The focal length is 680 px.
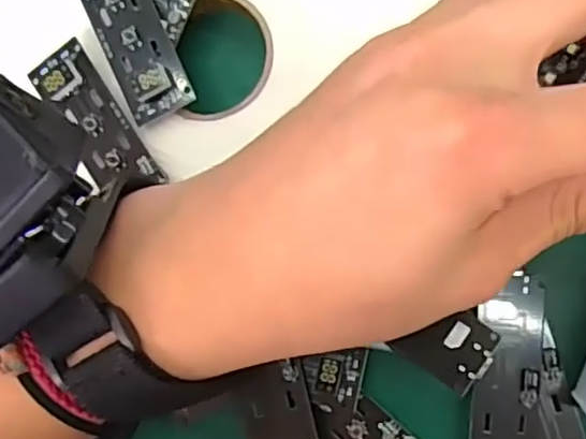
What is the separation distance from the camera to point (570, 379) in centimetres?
22.9

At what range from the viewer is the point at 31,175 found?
0.153 metres

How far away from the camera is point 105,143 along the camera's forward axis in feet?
0.805

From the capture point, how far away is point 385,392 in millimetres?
240

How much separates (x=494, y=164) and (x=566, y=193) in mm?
41

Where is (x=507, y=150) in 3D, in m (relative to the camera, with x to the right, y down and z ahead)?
(0.046, -0.015, 0.143)

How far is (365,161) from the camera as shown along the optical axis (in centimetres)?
15.5

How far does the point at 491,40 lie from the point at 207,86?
12.5cm

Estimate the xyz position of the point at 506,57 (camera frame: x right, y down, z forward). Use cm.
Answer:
(5.1, -3.8, 15.9)

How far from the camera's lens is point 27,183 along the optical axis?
0.153 m

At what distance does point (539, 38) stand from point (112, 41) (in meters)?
0.150

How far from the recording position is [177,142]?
0.245 meters

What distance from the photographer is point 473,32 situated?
159 millimetres

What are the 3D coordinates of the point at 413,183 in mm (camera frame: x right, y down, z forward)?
(27, -8, 148)

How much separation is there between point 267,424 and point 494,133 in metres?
0.137

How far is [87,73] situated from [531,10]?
15.5 cm

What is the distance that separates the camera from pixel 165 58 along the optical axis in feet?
0.802

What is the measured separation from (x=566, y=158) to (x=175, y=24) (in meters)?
0.151
